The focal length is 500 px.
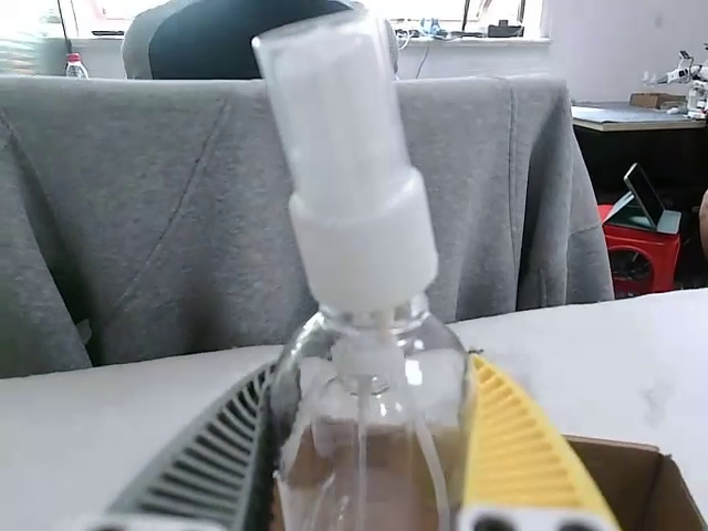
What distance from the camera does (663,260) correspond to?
131.0cm

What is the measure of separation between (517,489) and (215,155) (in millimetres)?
330

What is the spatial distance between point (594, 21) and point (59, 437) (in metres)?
2.839

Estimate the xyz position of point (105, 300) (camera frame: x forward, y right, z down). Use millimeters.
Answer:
(396, -186, 30)

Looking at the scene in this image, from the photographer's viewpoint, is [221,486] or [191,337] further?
[191,337]

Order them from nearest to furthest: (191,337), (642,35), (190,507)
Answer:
(190,507)
(191,337)
(642,35)

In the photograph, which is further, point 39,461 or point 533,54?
point 533,54

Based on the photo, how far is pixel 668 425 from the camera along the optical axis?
1.048 feet

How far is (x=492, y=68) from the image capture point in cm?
258.5

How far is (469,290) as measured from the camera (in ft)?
1.600

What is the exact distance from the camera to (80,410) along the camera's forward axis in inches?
12.95

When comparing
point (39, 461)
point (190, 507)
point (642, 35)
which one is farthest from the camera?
point (642, 35)

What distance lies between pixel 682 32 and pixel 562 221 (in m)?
2.594

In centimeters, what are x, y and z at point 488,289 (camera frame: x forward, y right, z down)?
(48.8, 14.1, 2.6)

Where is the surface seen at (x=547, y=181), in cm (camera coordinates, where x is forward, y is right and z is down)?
(46.1, 18.6, -7.3)

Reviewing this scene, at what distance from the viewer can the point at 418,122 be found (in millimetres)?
392

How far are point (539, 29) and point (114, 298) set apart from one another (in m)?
2.696

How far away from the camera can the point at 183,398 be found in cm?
34.1

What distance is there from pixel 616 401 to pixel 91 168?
396 mm

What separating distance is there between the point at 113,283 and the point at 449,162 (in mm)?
282

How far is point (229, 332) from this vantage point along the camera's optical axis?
16.28 inches

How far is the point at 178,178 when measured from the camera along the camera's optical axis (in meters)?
0.369

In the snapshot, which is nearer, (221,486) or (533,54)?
(221,486)
